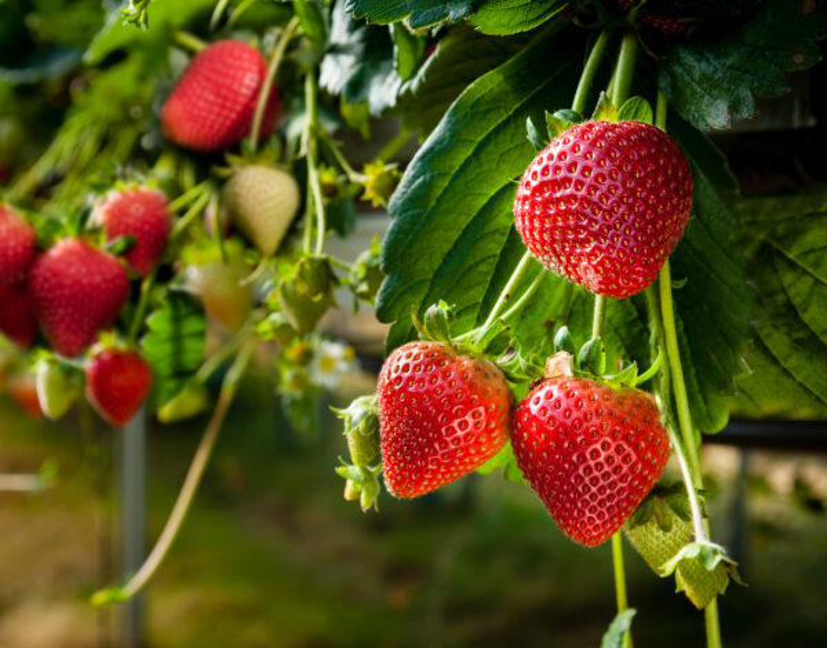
Operator: The ripe red strawberry at pixel (x=605, y=204) less wide than 5 centimetres? (yes/no)
Robot: Yes
Operator: If I'm looking through this camera, how far away is the unripe white strawberry at pixel (x=262, y=204), in cm? Roughly is fine. Write numbers in words.
Robot: Thirty-seven centimetres
Operator: How wide is the strawberry leaf at pixel (x=174, y=345), for grasping purposes, in cm? Roughly is fine. Write numbers in words.
Robot: Two centimetres
Operator: depth from camera for the pale green strawberry at pixel (x=669, y=539)
Answer in cm. Roughly is fine. Write numbers in words.
Robot: Twenty-eight centimetres
Operator: How wide does the hand have to open to take the unripe white strawberry at pixel (x=262, y=204), in cm? Roughly is fine. Write numbers in words.
Robot: Two centimetres
